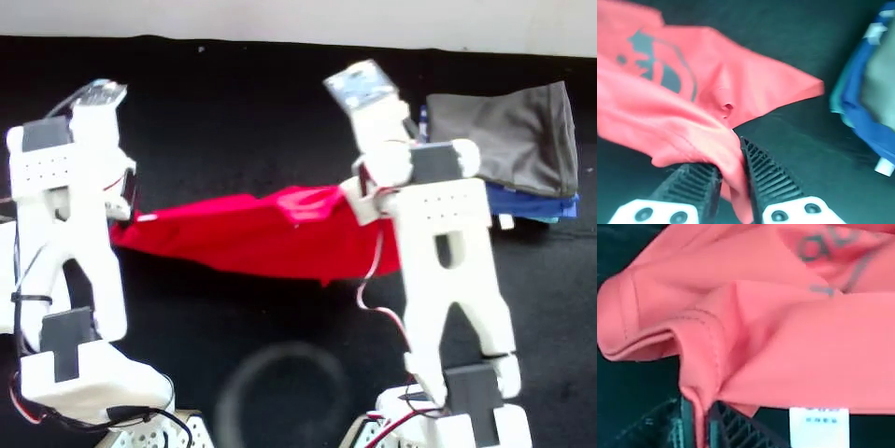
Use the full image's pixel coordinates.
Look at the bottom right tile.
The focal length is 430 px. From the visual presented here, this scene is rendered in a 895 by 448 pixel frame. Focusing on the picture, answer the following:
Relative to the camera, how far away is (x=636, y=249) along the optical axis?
0.690ft

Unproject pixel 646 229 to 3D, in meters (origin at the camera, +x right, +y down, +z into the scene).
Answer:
(-0.048, -0.051, 0.209)

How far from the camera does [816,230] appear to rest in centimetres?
18.7

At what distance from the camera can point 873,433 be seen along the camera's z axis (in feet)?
0.73

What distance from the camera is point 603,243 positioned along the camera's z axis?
0.21m

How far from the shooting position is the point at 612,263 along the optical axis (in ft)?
0.70

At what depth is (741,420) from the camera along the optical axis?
0.12 m

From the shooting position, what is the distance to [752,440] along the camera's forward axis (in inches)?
4.42

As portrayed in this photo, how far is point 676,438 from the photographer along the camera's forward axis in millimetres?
121

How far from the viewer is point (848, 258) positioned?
19.2cm
